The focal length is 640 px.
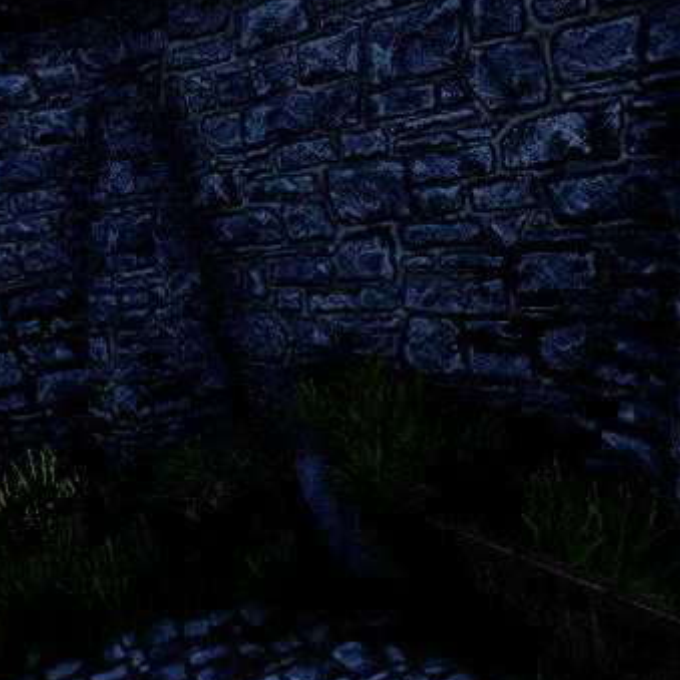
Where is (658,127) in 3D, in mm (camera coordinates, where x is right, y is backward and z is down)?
(3027, -6743, -2122)

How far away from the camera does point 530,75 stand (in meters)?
7.09

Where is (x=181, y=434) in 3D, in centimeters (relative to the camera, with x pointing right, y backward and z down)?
(-251, -978, 142)

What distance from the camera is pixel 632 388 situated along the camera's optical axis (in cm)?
733

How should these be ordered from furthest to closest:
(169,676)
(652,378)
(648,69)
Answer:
1. (652,378)
2. (648,69)
3. (169,676)

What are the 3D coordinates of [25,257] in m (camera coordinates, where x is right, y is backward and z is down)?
(-5.33, -9.99, -1.40)

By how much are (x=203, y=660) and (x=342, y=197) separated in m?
5.66

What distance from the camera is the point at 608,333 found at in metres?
7.55

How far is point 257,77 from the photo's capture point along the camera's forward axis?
28.3 ft

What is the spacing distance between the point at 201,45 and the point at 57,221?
375 cm

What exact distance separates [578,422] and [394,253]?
9.50ft

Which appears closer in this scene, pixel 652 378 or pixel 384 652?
pixel 384 652

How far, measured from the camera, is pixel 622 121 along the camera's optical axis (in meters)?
6.86

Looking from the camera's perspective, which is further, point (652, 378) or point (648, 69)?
point (652, 378)

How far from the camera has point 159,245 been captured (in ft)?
31.3

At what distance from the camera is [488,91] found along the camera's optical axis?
24.1ft

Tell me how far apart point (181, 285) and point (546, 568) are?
21.0 ft

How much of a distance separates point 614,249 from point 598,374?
1371 millimetres

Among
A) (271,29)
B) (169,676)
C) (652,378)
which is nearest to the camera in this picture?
(169,676)

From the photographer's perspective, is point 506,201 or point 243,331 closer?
point 506,201

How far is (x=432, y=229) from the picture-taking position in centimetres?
818

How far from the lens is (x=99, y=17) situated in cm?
939

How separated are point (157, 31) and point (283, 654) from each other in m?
8.53
